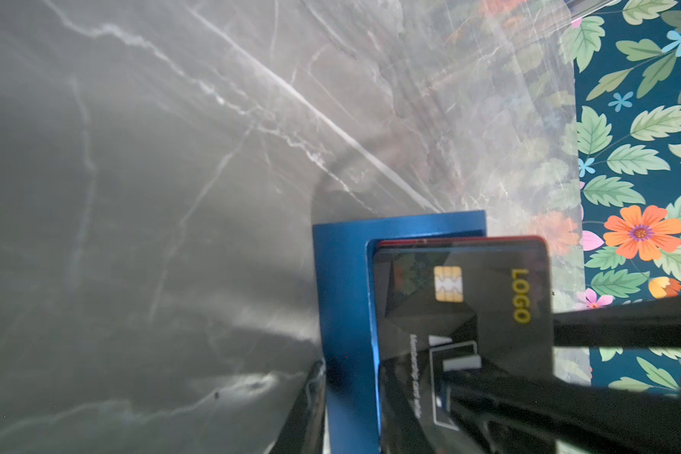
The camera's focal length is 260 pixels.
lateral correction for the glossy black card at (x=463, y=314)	1.3 inches right
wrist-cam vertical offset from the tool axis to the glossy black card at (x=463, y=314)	1.1 inches up
